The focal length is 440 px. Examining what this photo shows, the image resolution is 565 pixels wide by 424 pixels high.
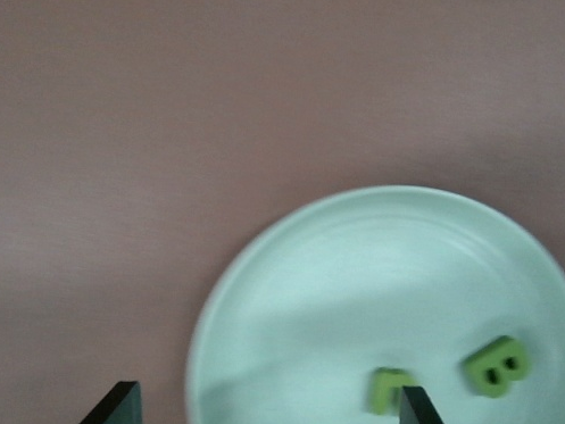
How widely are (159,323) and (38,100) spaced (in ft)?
0.418

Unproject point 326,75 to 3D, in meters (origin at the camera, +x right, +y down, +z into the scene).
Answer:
(0.023, -0.069, 0.229)

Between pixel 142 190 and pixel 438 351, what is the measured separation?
17.5 centimetres

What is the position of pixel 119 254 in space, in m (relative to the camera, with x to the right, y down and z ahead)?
(-0.083, 0.022, 0.228)

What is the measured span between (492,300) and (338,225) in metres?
0.089

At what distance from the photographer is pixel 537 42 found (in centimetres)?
23.0

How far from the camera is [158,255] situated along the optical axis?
8.98 inches

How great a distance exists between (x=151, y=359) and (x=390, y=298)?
0.422 ft

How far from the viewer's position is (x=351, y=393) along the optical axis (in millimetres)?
224

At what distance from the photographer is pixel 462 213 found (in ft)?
0.676

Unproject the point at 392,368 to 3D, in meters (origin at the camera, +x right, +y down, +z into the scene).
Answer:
(0.058, 0.082, 0.224)

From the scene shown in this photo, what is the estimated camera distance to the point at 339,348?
0.734 ft

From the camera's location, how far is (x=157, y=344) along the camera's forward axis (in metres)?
0.228

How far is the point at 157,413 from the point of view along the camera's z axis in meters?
0.229

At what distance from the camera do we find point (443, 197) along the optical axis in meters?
0.203

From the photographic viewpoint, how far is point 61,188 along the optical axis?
228 millimetres

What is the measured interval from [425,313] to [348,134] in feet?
0.331
